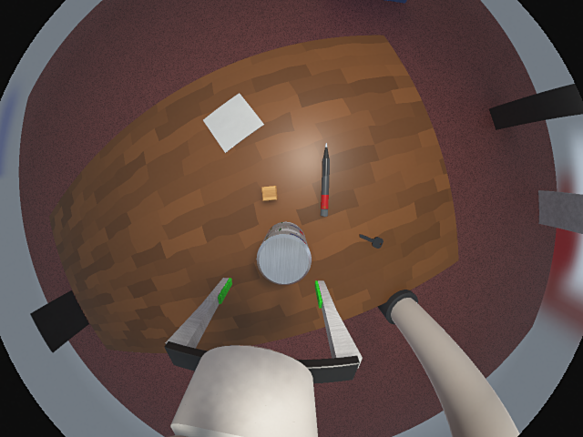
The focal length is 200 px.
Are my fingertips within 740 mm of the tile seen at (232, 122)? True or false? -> true
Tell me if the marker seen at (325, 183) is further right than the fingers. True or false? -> true
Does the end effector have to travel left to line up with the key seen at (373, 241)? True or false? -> false
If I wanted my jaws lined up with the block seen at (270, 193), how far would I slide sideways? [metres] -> left: 0.02 m
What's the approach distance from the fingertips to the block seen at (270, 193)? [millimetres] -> 171 mm
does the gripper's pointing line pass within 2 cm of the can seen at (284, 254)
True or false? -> true
